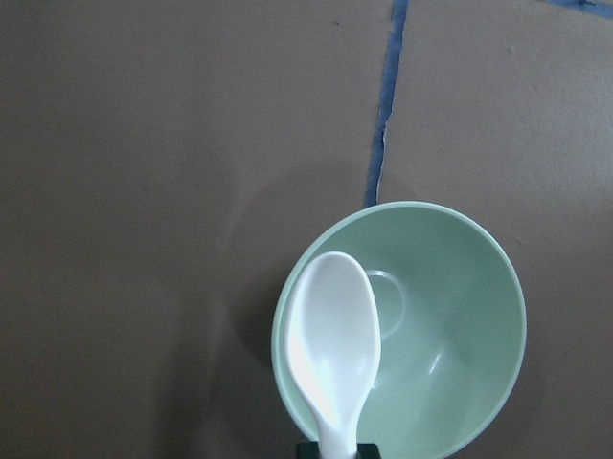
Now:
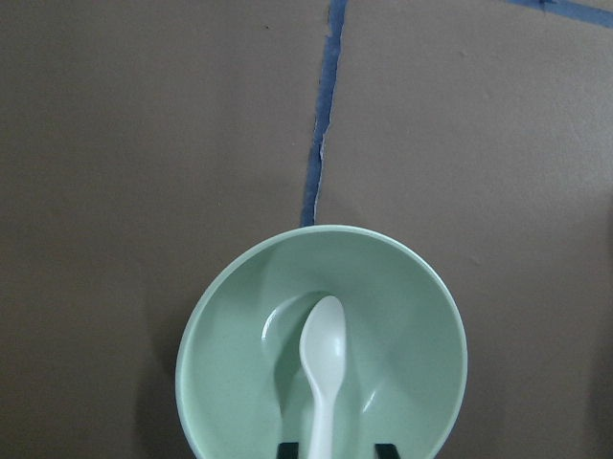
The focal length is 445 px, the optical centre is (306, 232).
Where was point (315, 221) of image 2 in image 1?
[378, 202]
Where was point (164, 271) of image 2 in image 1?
[242, 246]
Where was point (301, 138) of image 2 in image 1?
[366, 125]
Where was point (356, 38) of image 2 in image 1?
[416, 34]
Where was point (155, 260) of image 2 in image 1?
[234, 236]
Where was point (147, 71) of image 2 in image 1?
[228, 61]
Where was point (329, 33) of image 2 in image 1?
[392, 30]
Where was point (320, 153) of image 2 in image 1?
[383, 139]
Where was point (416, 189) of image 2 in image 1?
[468, 174]
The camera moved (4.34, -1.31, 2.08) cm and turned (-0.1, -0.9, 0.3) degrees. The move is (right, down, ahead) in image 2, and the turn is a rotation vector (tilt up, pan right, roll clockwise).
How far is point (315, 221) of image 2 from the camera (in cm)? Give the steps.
Match in image 1: (378, 202)
Lens distortion: small
Corrected for the turn = (378, 202) rotated by (0.1, 0.9, -0.3) degrees = (385, 201)
Parallax in x = 385 - 315 = 70 px
Pixels from centre = 385 - 306 = 79 px
Depth = (focal length * move right - pixels from centre * move ahead) / parallax = (445 * 4.34 - 79 * 2.08) / 70 = (1931.3 - 164.32) / 70 = 1766.98 / 70 = 25.2 cm
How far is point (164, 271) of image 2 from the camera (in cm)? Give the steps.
Match in image 1: (242, 246)
Lens distortion: small
Corrected for the turn = (242, 246) rotated by (0.1, 0.9, -0.3) degrees = (249, 246)
Parallax in x = 249 - 164 = 85 px
Pixels from centre = 249 - 306 = -57 px
Depth = (focal length * move right - pixels from centre * move ahead) / parallax = (445 * 4.34 - (-57) * 2.08) / 85 = (1931.3 - (-118.56)) / 85 = 2049.86 / 85 = 24.1 cm
